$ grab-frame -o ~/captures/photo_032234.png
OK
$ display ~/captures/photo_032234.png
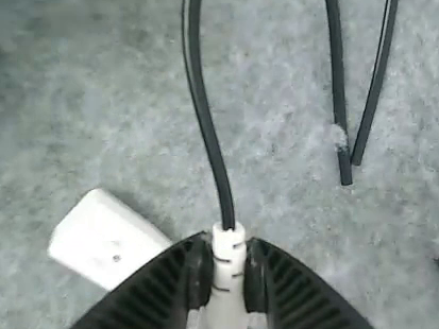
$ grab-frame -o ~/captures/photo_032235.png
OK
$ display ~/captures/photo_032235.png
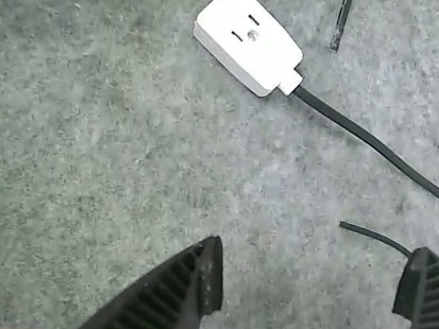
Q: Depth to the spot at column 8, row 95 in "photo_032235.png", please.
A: Approximately 21.5 cm.
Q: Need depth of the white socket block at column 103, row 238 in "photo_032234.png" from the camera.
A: 21.7 cm, roughly.
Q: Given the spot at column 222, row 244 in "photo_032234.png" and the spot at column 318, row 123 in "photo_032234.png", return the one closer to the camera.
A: Pretty sure it's the spot at column 222, row 244 in "photo_032234.png".
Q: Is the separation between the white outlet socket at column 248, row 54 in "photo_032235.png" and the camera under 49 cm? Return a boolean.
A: True
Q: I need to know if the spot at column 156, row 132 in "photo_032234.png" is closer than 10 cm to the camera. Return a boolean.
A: False
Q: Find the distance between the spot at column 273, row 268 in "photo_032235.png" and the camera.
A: Roughly 25.0 cm.
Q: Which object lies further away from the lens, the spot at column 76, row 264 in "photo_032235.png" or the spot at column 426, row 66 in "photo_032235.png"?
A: That's the spot at column 426, row 66 in "photo_032235.png".
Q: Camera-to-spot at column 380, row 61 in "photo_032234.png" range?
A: 21.0 cm.
